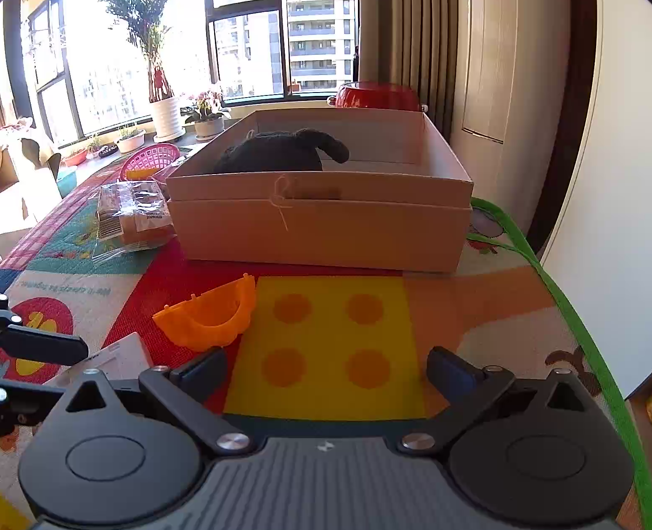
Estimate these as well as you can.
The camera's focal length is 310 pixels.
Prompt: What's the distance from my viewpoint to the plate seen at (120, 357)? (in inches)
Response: 5.8in

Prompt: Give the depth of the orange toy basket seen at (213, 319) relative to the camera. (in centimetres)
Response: 16.3cm

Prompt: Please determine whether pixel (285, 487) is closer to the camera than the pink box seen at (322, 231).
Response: yes

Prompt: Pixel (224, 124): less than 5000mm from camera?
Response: yes

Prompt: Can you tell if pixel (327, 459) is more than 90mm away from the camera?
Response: no

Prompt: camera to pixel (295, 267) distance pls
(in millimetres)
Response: 211mm

